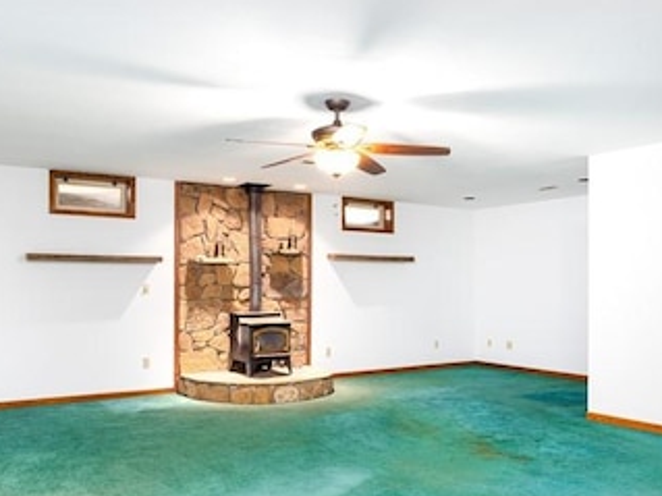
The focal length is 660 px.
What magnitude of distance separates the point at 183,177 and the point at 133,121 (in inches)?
99.2

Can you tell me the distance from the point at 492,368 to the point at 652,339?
4221mm

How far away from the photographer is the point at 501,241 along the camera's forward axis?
9.64 m

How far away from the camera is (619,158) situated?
227 inches

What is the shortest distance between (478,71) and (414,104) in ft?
2.43

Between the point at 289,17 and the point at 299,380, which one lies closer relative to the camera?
the point at 289,17

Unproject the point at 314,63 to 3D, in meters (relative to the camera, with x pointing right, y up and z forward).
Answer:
(-0.08, 0.99, 3.70)

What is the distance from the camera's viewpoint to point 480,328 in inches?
394

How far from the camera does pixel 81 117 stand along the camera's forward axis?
4.96 m

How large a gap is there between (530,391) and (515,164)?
2684mm

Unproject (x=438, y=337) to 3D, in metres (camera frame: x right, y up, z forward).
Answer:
(1.63, -1.34, 9.75)

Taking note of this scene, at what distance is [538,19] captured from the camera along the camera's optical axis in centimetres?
303

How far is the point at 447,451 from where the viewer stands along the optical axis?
4789 mm

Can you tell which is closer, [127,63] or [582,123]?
[127,63]

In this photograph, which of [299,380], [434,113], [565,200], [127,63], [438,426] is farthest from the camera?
[565,200]

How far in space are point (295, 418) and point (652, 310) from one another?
3.31 m

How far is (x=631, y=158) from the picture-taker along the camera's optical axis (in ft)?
18.5

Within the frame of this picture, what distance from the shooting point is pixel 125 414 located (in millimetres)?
6434

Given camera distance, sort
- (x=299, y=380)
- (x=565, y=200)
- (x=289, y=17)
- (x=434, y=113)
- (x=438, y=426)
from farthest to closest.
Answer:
1. (x=565, y=200)
2. (x=299, y=380)
3. (x=438, y=426)
4. (x=434, y=113)
5. (x=289, y=17)

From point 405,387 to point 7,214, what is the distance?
4683 millimetres

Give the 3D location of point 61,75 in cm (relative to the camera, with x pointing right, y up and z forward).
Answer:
(-152, 97, 402)

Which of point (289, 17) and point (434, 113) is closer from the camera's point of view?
point (289, 17)

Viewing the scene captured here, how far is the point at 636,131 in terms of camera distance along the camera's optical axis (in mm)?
5074
